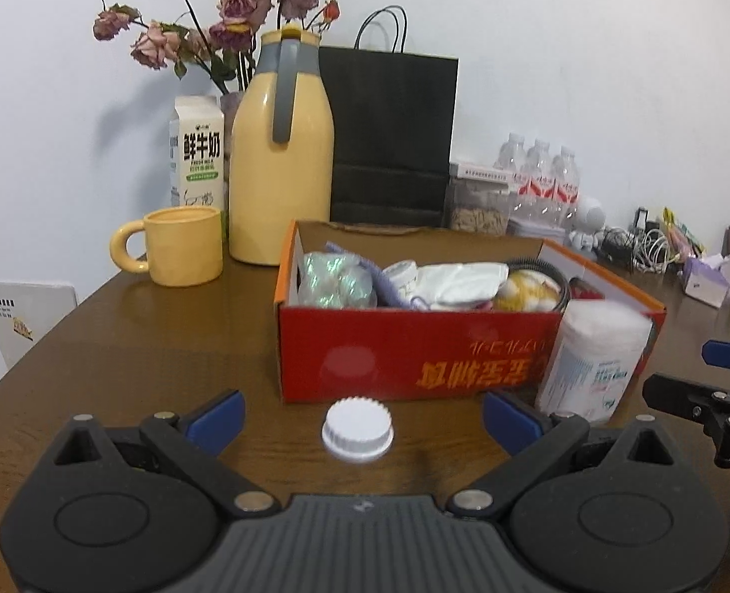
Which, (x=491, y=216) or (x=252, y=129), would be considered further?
(x=491, y=216)

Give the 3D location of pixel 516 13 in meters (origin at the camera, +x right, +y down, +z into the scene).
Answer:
(0.310, -0.579, 0.555)

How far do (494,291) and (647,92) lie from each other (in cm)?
85.3

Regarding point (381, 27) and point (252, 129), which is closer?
point (252, 129)

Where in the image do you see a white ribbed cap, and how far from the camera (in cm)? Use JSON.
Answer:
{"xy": [358, 429], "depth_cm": 19.5}

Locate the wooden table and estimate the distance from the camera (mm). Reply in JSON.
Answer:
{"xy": [132, 345], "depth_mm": 271}

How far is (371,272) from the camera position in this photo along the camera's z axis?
0.286m

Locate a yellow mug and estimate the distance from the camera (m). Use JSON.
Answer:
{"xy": [182, 245], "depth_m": 0.370}

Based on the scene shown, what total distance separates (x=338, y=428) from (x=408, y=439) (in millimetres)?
45

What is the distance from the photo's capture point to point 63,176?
60.3 cm

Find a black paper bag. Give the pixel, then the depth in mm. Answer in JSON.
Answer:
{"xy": [392, 135], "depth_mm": 554}

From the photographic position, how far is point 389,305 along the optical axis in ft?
0.914

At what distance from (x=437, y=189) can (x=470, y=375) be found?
414mm

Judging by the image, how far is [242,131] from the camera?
1.349ft

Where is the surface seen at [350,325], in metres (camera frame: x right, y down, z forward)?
(-0.008, 0.016, 0.208)

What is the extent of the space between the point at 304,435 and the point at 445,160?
0.495 meters

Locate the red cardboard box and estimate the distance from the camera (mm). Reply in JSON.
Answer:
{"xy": [417, 360], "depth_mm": 226}

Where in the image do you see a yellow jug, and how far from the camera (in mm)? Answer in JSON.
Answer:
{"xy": [281, 165], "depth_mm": 419}

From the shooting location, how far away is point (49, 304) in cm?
70.1

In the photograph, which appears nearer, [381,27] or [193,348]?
[193,348]

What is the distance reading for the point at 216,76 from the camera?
47.7 centimetres

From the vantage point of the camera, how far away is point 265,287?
1.321 ft

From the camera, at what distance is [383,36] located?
0.574 m
